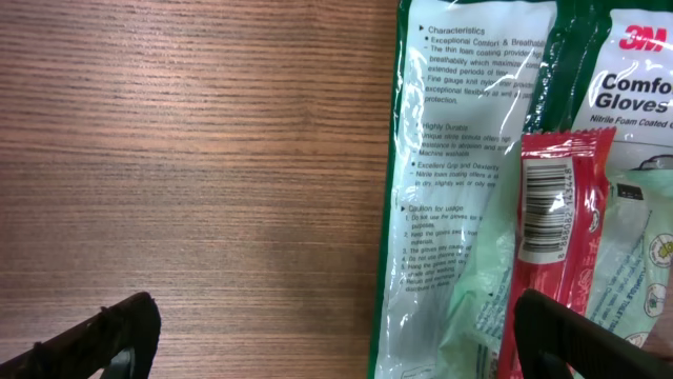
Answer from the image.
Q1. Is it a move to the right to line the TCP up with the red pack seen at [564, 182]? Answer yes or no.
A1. Yes

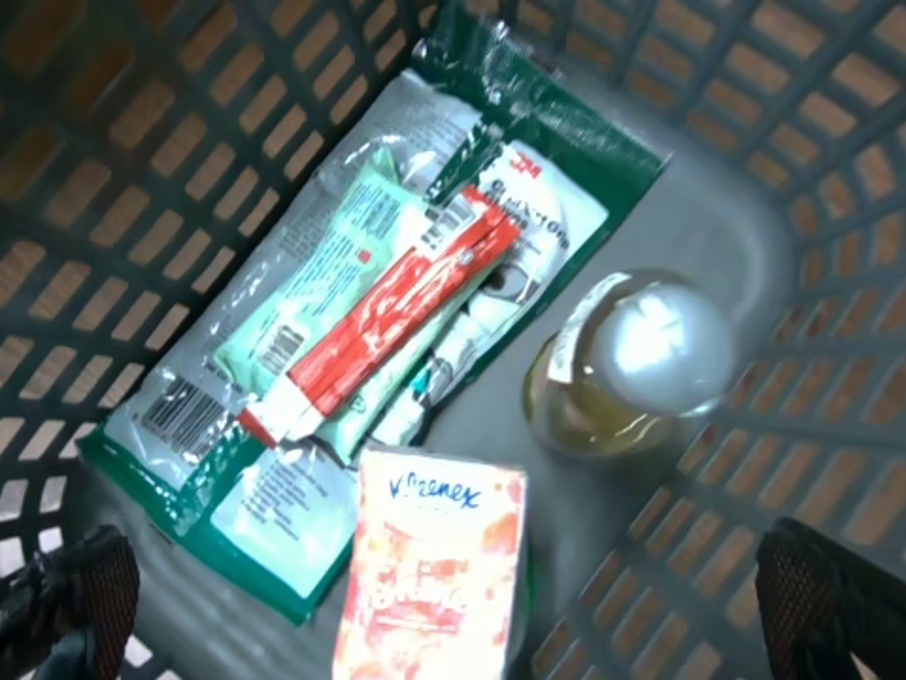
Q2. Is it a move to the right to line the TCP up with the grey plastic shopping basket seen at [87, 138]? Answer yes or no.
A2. No

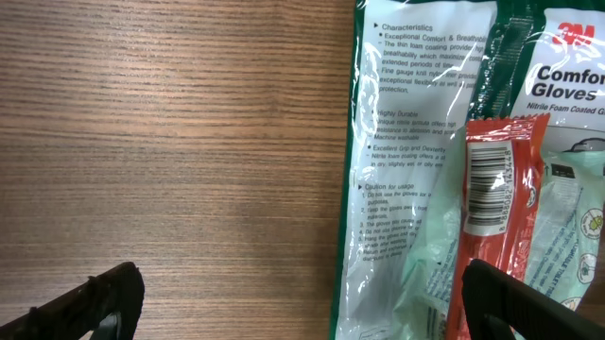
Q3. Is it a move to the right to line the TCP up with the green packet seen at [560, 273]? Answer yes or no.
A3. Yes

